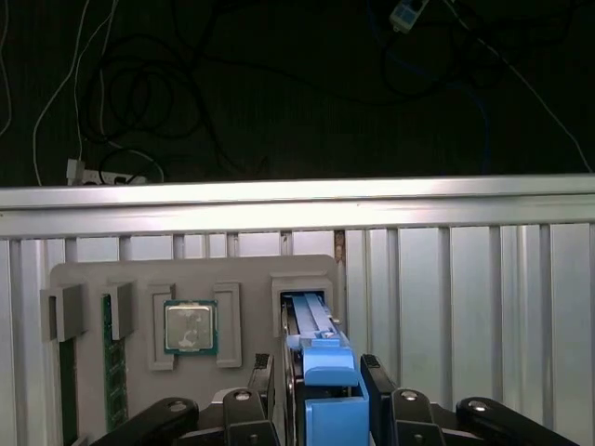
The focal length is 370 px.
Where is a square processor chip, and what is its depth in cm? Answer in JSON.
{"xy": [191, 327], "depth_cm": 25.1}
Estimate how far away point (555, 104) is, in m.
1.13
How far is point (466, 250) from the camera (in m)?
0.28
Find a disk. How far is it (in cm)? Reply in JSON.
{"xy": [330, 357], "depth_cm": 12.7}
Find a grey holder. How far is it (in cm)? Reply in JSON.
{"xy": [252, 273], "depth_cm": 26.5}
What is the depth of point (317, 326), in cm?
16.3
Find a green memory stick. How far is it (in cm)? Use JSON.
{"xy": [114, 373], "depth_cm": 24.4}
